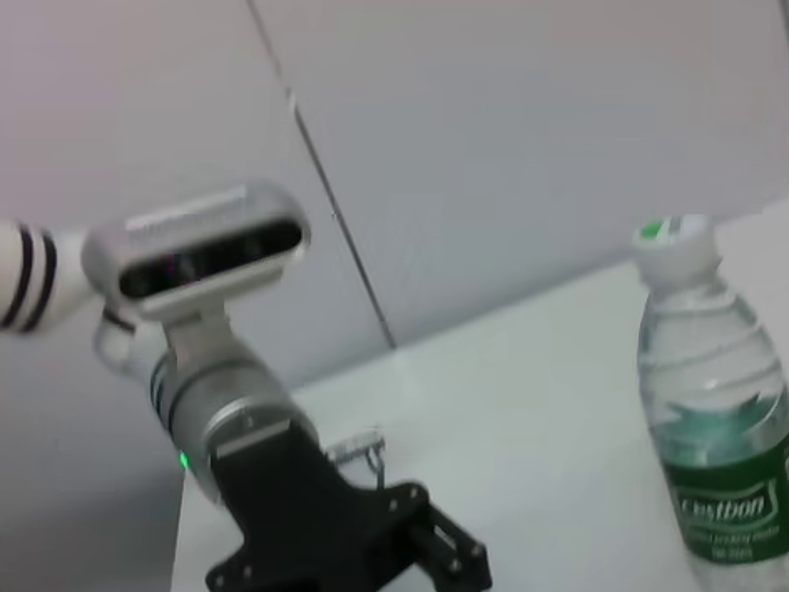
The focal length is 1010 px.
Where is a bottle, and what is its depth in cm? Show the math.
Pixel: (711, 372)
Edges: (651, 430), (788, 395)
Apparent size = sqrt((788 - 651)^2 + (430 - 395)^2) = 141 px
True size ≈ 5.6 cm
Depth = focal length * true size / apparent size = 1010 * 5.6 / 141 = 40.1 cm
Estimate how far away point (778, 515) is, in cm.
42.2
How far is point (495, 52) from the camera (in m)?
0.796
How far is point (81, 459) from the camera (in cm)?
84.1
